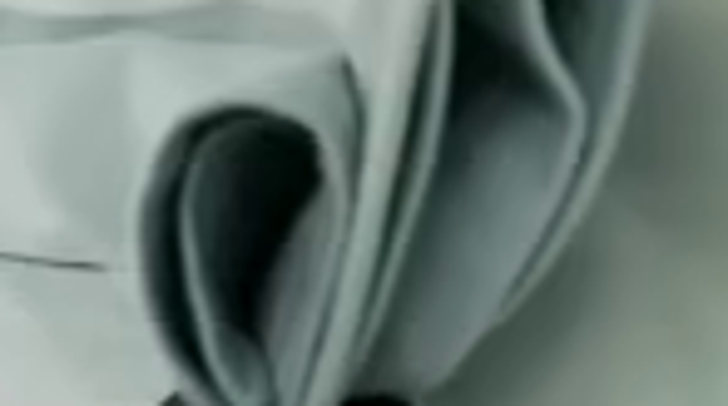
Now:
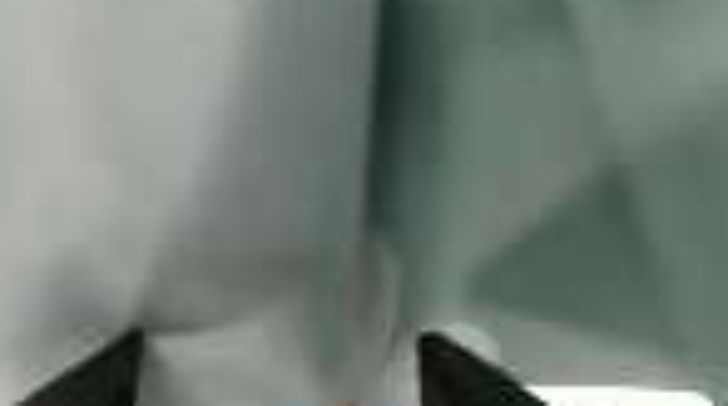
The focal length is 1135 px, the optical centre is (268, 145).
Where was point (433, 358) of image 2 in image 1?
on the gripper
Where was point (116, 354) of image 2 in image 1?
on the gripper
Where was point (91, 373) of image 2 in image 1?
on the gripper
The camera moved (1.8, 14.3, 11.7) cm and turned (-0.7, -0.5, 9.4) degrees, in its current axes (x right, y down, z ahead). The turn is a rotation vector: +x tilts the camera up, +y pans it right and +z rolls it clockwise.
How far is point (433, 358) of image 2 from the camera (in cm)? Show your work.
Match in image 1: it moves with the camera, so can't triangulate
Depth by eye ≈ 18.2 cm
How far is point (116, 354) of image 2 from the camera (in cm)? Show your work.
Match in image 1: it moves with the camera, so can't triangulate
Depth by eye ≈ 18.2 cm
